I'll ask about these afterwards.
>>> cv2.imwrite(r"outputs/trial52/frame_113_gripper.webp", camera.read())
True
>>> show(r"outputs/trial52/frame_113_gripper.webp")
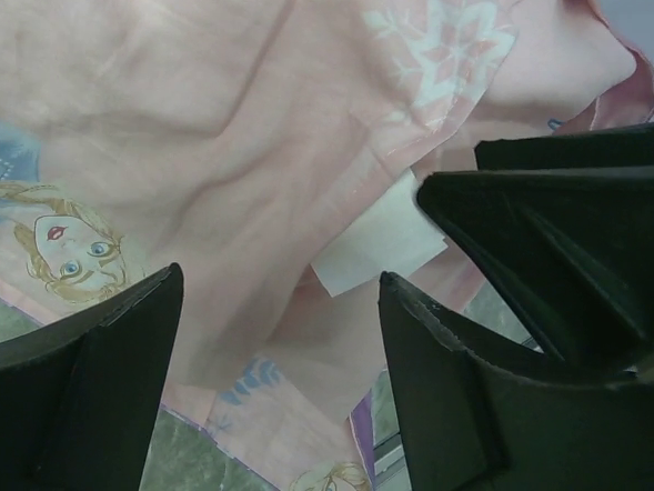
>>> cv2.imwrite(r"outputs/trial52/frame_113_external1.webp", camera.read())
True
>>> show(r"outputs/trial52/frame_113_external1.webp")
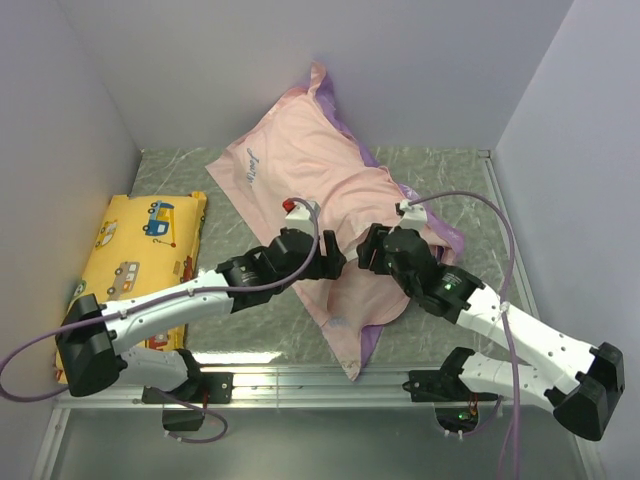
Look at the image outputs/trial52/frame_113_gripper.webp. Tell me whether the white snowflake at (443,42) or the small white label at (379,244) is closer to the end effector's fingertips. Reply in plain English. That's the small white label.
